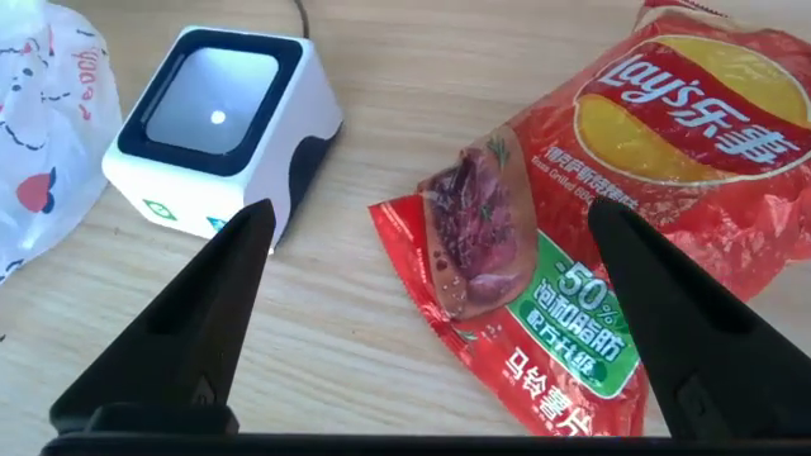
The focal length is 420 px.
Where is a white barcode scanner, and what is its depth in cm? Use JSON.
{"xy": [223, 141], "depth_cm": 22.0}
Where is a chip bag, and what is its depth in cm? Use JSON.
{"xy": [672, 133], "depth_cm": 15.7}
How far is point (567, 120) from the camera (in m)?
0.178
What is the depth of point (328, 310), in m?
0.230
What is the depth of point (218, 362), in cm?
8.4
